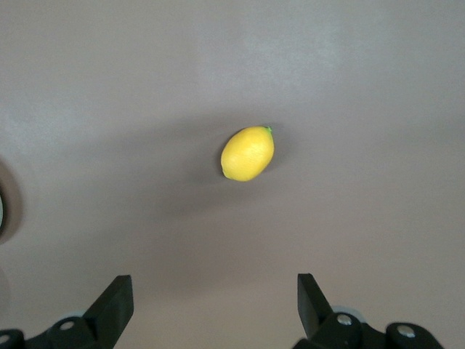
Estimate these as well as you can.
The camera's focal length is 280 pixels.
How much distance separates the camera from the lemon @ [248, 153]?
37.0 cm
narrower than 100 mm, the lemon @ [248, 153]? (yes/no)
Yes
